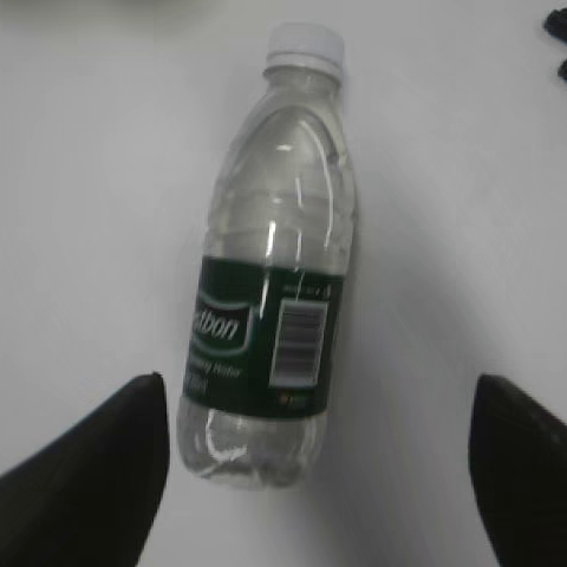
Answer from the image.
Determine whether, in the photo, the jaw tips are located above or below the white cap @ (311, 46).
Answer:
Below
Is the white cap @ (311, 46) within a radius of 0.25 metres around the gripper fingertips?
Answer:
Yes
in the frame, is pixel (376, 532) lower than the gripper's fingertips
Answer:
Yes
